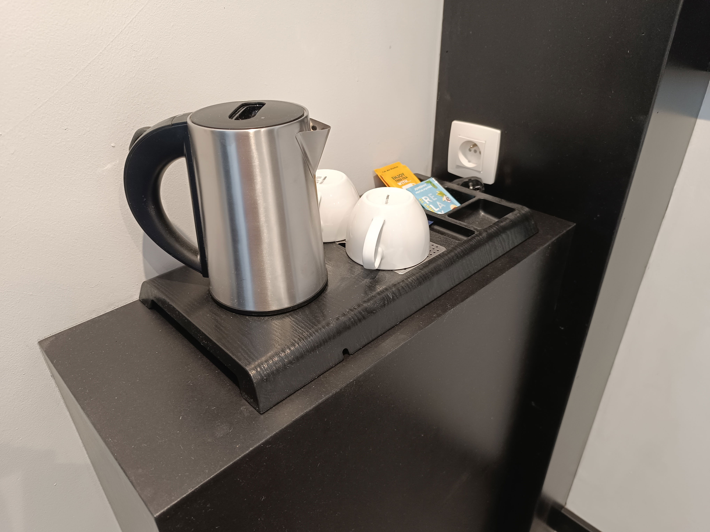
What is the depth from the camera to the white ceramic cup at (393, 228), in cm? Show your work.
Edge pixels: (346, 232), (429, 232)
True span across the view ≈ 8.9 cm
Span in pixels = 429 − 346 = 83 px
Focal length ≈ 490 px
Depth = focal length × true span ÷ span in pixels = 490 × 8.9 ÷ 83 = 52.5 cm
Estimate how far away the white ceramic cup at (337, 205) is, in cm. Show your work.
Edge pixels: (332, 169), (340, 241)
True span across the view ≈ 8.5 cm
Span in pixels = √((340 − 332)² + (241 − 169)²) = 72 px
Depth = focal length × true span ÷ span in pixels = 490 × 8.5 ÷ 72 = 57.8 cm
